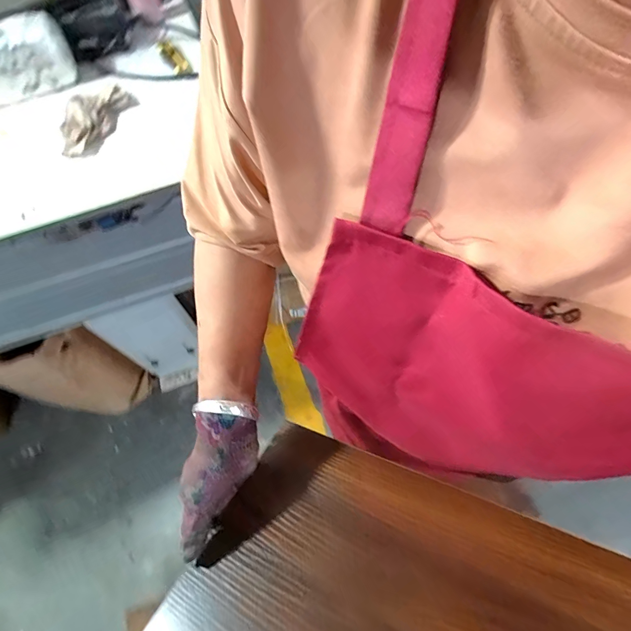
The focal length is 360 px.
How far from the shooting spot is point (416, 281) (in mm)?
185

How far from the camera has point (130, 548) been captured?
1.165 metres

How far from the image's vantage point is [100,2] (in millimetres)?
831

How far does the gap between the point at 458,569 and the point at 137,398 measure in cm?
135.3

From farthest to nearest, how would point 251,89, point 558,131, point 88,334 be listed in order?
point 88,334 > point 251,89 > point 558,131

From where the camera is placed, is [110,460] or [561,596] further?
[110,460]

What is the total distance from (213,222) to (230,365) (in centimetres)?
13.2

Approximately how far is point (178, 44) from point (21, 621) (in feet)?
5.672

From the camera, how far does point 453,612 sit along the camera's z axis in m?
0.264

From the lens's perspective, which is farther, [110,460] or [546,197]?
[110,460]

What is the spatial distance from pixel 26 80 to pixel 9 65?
34mm

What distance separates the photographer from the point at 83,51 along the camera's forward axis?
2.688 ft

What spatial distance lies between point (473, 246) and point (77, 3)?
3.541 feet

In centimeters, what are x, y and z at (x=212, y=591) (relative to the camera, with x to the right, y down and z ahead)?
(-8.7, 23.3, 30.3)

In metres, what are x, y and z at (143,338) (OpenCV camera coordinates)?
(-0.538, 0.073, 1.127)

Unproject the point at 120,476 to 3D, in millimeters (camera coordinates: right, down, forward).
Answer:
(-733, 604, 1355)

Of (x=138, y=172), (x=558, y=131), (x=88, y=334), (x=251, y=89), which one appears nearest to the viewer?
(x=558, y=131)

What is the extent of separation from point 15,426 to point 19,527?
0.374 m

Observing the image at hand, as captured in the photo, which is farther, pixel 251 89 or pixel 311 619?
pixel 311 619

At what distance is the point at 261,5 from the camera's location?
14.9cm

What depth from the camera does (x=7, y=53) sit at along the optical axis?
0.752 m

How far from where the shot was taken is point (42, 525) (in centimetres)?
131.9

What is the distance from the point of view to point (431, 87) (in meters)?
0.139
